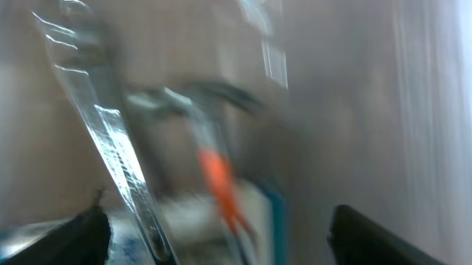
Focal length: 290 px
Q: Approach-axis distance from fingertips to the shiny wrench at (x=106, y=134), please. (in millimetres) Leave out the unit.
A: 58
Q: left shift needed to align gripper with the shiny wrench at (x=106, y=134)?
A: Yes
